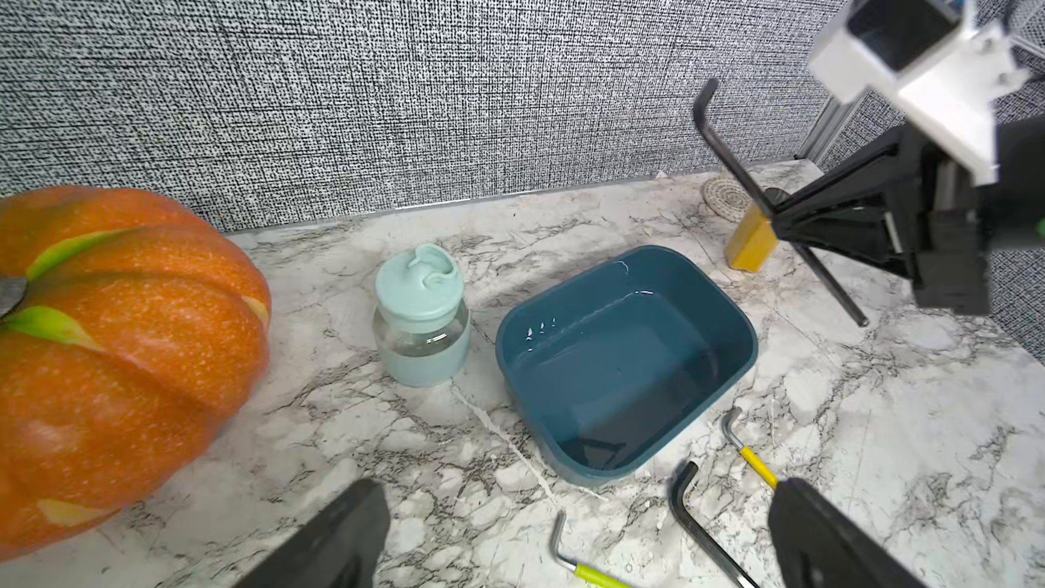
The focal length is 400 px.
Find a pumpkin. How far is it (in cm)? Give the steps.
Pixel: (126, 357)
Edge pixels: (125, 190), (125, 506)
Apparent span = 506 - 190 = 316 px
True span ≈ 19.0 cm
Depth = focal length * true span / apparent span = 400 * 19.0 / 316 = 24.1 cm
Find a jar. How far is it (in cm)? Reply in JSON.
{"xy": [423, 314], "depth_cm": 30.1}
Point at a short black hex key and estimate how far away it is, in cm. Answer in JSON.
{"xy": [704, 540], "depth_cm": 32.6}
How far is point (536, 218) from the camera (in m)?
0.530
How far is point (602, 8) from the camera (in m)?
0.474
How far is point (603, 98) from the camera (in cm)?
55.3
